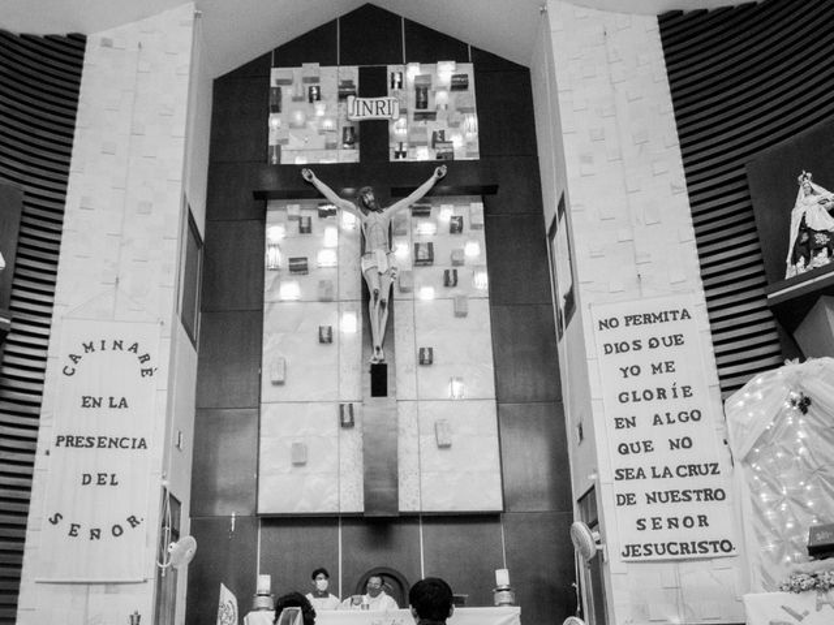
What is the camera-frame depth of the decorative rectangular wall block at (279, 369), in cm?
841.4
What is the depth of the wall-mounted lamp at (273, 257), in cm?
889.8
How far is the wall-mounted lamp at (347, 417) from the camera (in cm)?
826.6
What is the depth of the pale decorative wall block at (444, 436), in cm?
820.3
